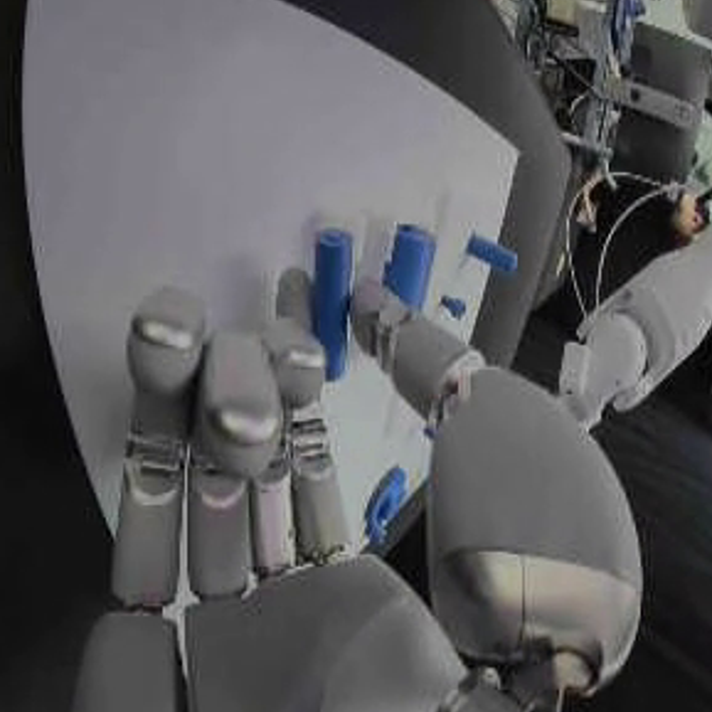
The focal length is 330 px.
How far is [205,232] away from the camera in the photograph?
112 millimetres

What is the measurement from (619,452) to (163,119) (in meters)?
2.10

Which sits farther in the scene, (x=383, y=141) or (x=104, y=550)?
(x=383, y=141)

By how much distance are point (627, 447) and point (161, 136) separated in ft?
7.22

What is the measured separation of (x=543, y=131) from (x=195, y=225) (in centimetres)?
45.3

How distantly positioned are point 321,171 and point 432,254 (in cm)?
7.0

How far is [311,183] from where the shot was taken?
0.457ft

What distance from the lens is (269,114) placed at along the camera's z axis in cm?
11.2

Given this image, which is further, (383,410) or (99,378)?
(383,410)

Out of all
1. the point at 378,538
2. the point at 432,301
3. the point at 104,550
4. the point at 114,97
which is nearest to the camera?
the point at 114,97

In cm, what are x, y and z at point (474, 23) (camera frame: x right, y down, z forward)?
(8.3, -18.7, 18.1)

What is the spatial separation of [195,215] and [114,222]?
1.15 inches

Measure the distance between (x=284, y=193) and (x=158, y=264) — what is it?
0.06m

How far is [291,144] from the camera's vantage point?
0.12m

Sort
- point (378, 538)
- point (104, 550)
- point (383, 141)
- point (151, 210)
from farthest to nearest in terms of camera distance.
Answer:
point (378, 538)
point (383, 141)
point (104, 550)
point (151, 210)

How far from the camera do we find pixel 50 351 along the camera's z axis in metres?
0.08

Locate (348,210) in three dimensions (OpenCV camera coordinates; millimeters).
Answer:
(-4, -59, 162)

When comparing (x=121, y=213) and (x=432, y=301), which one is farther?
(x=432, y=301)

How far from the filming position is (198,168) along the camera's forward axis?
0.329 feet

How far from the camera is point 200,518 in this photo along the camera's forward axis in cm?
7.9

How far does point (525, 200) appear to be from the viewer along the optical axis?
398mm

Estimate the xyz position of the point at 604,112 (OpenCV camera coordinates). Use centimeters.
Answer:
(97.5, -77.1, 95.7)

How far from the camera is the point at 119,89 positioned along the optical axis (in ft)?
0.23
